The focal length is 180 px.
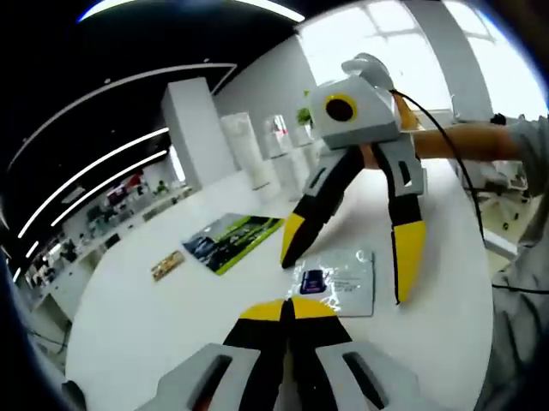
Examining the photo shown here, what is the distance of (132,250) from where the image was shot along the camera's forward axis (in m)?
0.39

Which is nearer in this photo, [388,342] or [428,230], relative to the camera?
[388,342]

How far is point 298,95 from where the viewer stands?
2.32 metres

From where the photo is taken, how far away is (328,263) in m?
0.15

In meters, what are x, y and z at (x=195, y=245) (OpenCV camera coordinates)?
(-0.142, 0.046, 0.266)

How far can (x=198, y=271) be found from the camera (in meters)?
0.20

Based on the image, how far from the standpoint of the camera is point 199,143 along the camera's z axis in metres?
2.47

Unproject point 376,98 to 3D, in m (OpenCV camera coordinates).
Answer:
(0.071, -0.091, 0.105)

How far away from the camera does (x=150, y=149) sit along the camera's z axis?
149.53 inches

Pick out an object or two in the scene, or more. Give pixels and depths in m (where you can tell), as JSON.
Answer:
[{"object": "white table", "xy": [171, 300], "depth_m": 0.156}, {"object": "green-and-black printed pack", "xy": [230, 239], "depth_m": 0.247}, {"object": "small brownish card", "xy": [168, 264], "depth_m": 0.238}, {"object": "clear silvery sachet", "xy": [340, 281]}]

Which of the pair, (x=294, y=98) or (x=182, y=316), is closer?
(x=182, y=316)

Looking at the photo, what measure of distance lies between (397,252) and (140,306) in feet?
0.89

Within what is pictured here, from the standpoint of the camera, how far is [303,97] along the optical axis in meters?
2.29

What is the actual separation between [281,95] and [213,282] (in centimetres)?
306.8

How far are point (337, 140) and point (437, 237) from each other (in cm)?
13.2

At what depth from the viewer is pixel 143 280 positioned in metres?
0.21

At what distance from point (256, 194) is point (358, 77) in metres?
0.28

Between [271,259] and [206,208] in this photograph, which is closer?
[271,259]
